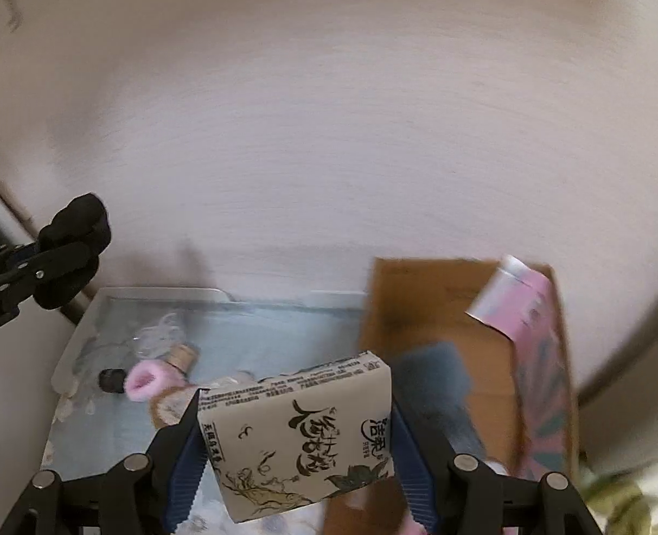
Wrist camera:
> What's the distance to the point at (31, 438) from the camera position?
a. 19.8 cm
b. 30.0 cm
b.
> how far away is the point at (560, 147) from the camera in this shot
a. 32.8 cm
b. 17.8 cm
b.
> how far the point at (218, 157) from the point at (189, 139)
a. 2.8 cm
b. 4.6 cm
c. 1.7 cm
a.
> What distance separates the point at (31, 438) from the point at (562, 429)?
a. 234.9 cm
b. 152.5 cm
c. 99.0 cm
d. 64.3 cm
d.
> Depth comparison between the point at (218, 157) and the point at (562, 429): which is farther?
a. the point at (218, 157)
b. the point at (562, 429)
a.
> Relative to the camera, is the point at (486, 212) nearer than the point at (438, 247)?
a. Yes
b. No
a.
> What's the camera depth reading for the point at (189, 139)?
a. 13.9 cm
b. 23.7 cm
b.
